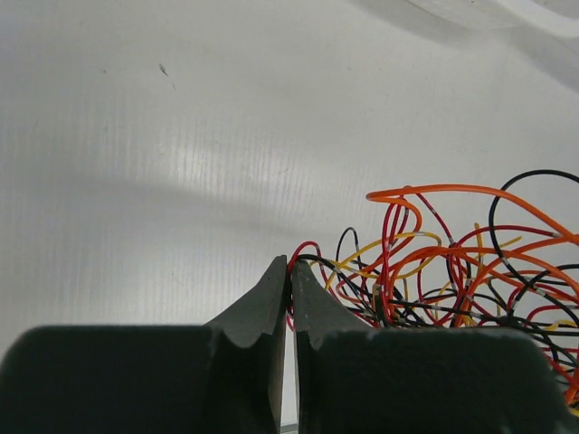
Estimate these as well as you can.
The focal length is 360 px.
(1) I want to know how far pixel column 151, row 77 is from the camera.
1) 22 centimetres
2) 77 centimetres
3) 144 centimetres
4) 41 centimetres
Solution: 1)
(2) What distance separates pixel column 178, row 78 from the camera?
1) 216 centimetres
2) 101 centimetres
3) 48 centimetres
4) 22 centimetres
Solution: 4)
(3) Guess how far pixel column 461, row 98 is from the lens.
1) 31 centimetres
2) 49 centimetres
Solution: 1)
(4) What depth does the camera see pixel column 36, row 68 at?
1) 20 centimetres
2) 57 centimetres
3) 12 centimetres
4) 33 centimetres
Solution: 1)
